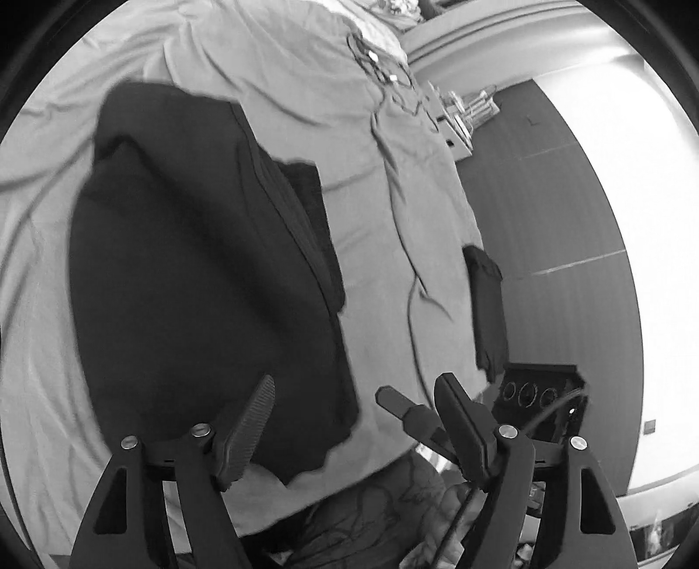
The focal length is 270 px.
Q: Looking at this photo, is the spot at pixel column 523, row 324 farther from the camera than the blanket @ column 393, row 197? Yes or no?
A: yes
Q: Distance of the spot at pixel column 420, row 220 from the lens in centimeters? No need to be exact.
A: 39 centimeters
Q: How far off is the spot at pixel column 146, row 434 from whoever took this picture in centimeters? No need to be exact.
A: 10 centimeters
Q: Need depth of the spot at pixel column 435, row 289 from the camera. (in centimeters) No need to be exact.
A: 39 centimeters
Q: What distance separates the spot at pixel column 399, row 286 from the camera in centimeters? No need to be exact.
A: 33 centimeters
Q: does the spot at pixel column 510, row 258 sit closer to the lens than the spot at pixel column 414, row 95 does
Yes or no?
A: no
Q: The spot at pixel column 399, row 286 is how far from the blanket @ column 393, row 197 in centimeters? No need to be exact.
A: 13 centimeters
